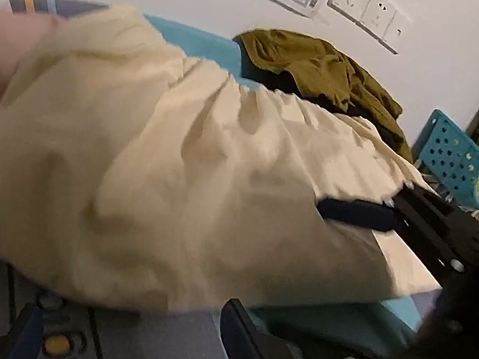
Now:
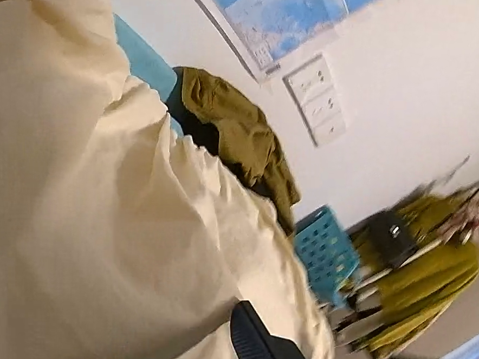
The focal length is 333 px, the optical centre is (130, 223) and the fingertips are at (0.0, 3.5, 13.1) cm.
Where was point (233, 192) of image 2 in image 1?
[319, 118]
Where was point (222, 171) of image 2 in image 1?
[302, 104]
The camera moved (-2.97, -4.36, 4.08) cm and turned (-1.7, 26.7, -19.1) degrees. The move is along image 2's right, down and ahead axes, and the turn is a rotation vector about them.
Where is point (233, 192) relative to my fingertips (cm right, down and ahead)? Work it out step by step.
In image 1: (319, 118)
Lens distortion: too large to triangulate
Depth by eye ≈ 32.9 cm
Right of the camera ≈ 10.6 cm
Down from the camera ≈ -3.2 cm
Offset = (right, down, depth) − fingertips = (10.6, -3.2, 32.9) − (0.0, 3.5, 13.1) = (10.6, -6.7, 19.8) cm
Between the fingers? no
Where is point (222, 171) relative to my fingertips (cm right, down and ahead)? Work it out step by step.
In image 1: (302, 104)
Lens distortion: too large to triangulate
Depth by eye ≈ 32.7 cm
Right of the camera ≈ 9.4 cm
Down from the camera ≈ -5.3 cm
Offset = (right, down, depth) − fingertips = (9.4, -5.3, 32.7) − (0.0, 3.5, 13.1) = (9.4, -8.8, 19.6) cm
Between the fingers? no
